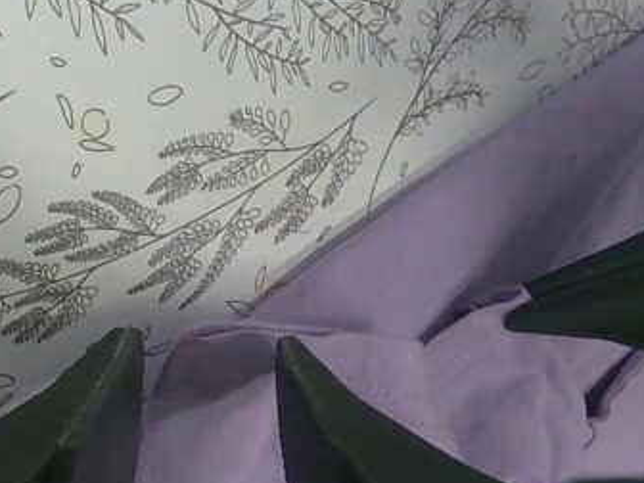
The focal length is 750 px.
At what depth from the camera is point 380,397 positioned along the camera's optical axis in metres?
0.197

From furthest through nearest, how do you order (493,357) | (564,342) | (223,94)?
(564,342)
(493,357)
(223,94)

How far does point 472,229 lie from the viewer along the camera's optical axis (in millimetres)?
218

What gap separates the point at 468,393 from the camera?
0.231 meters

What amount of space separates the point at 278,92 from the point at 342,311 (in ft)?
0.187

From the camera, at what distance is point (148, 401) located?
6.50 inches

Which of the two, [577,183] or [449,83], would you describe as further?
[577,183]

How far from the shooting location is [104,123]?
144 millimetres

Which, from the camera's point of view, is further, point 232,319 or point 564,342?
point 564,342

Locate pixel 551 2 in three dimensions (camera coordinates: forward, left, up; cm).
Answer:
(22.8, -6.5, 6.8)

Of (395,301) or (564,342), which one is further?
(564,342)

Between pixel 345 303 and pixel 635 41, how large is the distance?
0.138m

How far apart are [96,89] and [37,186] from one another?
0.072 feet

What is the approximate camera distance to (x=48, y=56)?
13.3 centimetres

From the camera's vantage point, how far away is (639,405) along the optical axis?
0.311 metres

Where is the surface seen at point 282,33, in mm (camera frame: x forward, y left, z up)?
(167, 9, 46)

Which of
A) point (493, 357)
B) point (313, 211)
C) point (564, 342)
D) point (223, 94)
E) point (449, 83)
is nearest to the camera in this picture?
point (223, 94)

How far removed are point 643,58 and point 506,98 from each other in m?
0.062

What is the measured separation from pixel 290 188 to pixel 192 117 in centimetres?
3.3

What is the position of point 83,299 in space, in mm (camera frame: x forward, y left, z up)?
(151, 49, -12)

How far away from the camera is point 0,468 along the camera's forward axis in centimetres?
7.6

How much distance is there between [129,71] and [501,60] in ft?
0.381

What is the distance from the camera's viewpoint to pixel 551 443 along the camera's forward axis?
0.259 m
